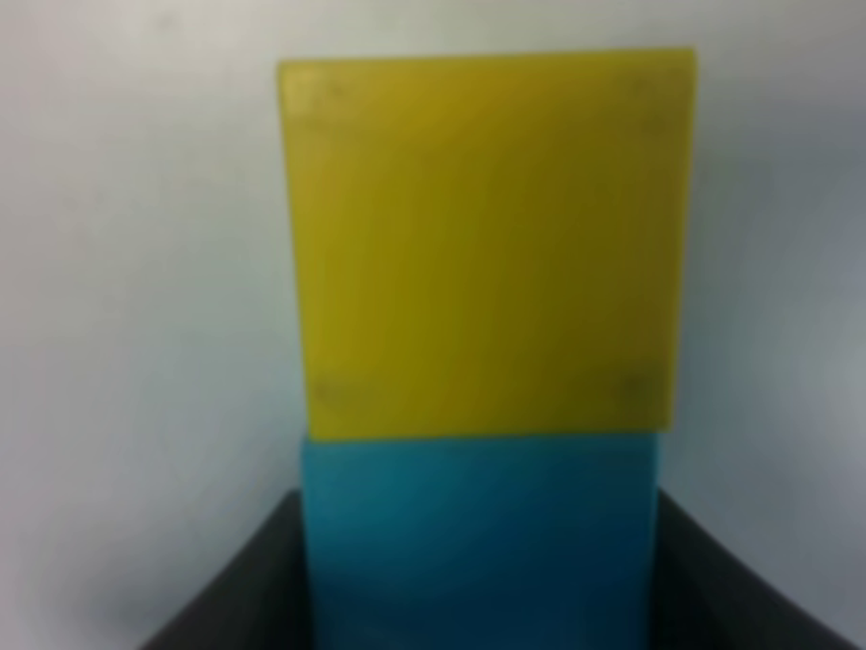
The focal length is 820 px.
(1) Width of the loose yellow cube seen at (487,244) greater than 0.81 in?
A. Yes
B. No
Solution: A. Yes
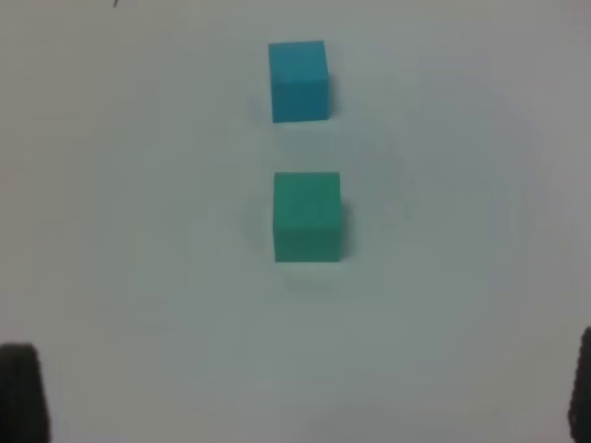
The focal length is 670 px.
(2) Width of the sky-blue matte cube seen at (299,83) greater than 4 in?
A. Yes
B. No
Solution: B. No
